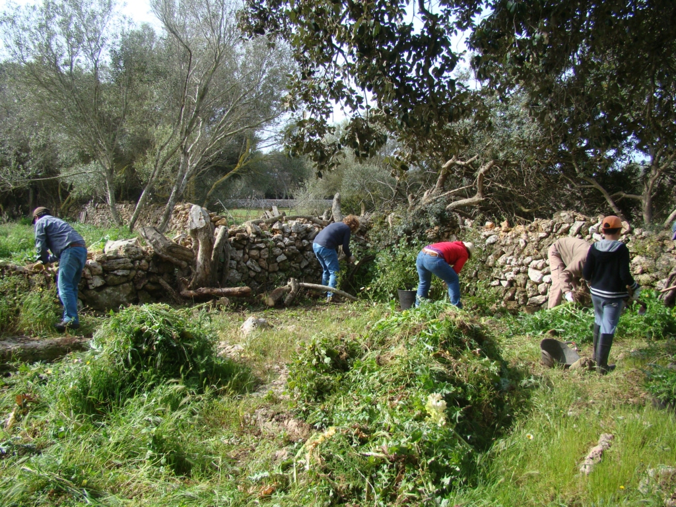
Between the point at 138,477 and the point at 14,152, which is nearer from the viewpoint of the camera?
the point at 138,477

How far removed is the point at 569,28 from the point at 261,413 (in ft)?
15.3

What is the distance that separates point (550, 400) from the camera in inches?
135

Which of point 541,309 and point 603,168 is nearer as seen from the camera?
point 541,309

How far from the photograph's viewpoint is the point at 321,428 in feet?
10.4

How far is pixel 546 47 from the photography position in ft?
12.9

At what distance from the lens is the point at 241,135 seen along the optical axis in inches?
749

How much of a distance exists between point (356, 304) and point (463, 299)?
173cm

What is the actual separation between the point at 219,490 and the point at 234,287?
16.4 feet

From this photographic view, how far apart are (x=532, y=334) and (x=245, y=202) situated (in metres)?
15.2

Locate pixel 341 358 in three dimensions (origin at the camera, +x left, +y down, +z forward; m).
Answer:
(-0.03, 0.90, 3.68)

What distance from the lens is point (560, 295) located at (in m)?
5.98

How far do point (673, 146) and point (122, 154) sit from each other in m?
18.1

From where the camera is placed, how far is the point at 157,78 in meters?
15.2

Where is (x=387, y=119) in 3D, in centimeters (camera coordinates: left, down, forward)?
(-45, -123, 399)

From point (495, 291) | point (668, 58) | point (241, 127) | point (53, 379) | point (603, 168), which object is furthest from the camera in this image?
point (241, 127)

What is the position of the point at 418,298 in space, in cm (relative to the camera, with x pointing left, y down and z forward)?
(-102, 56, 544)

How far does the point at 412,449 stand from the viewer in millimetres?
2516

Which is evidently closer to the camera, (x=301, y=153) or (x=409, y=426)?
(x=409, y=426)

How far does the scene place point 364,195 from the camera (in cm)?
1502

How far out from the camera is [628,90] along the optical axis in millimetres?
6633

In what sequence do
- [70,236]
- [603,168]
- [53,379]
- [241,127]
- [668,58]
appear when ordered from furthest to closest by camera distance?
[241,127] > [603,168] > [70,236] > [668,58] > [53,379]

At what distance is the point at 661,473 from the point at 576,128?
10.7 feet
